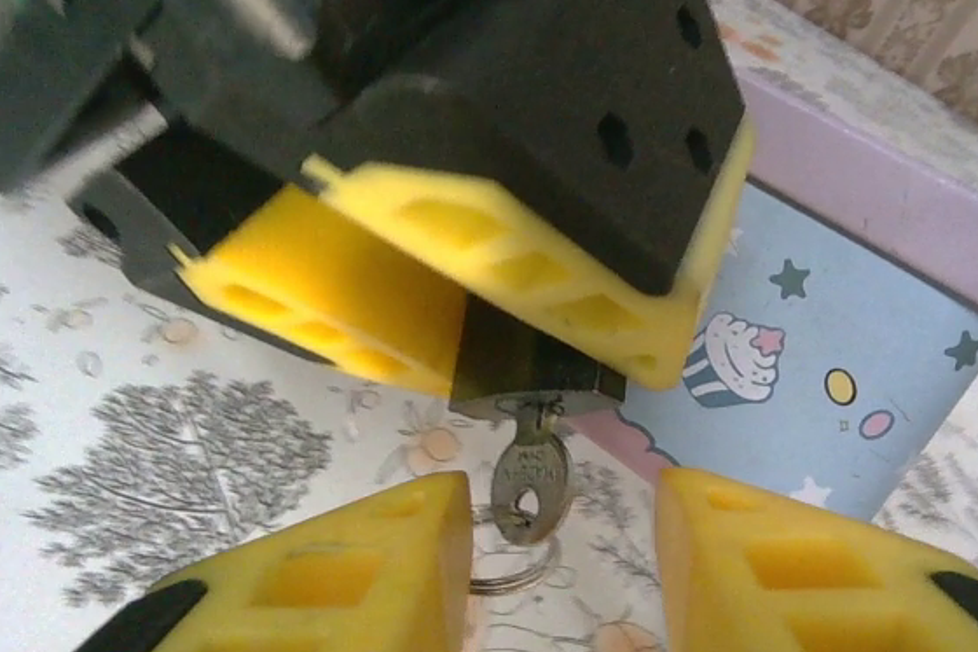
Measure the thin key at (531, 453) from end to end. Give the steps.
Actual span: about 2.0 cm
Edge pixels: (531, 404), (531, 544)
Apparent span = 544 - 404 = 140 px
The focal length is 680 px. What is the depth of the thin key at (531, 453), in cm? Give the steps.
Depth = focal length * actual span / apparent span = 680 * 2.0 / 140 = 9.7 cm
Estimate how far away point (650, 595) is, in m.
0.178
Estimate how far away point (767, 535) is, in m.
0.071
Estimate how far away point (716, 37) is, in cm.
9.1
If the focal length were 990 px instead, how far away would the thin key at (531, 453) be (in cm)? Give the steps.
Depth = focal length * actual span / apparent span = 990 * 2.0 / 140 = 14.1 cm
